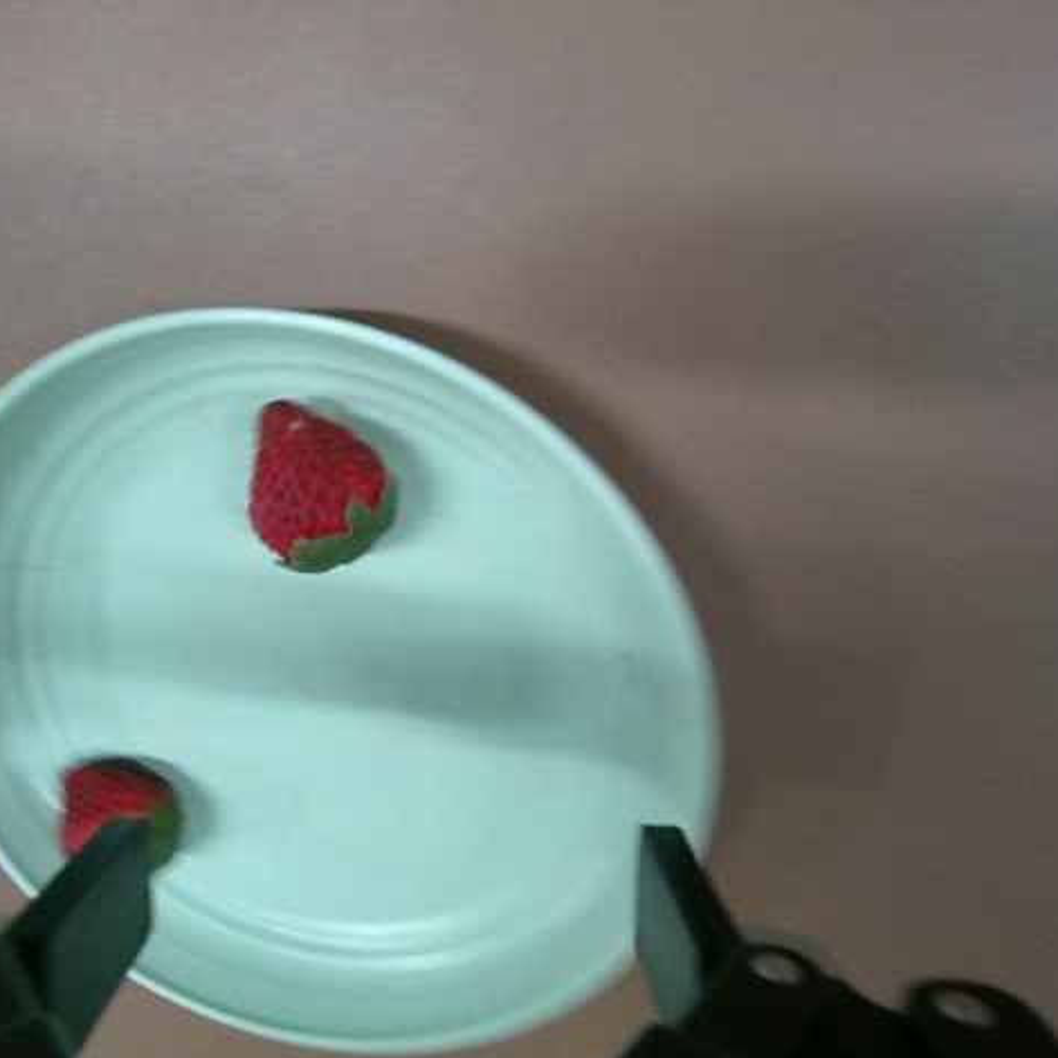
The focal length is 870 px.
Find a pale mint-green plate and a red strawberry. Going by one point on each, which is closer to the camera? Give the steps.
Pale mint-green plate: at (421, 742), depth ≈ 22.7 cm
Red strawberry: at (324, 493), depth ≈ 18.0 cm
Depths: 18.0 < 22.7
Closer to the camera: red strawberry
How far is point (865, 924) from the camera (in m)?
0.224
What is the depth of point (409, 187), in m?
0.183
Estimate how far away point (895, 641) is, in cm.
19.7
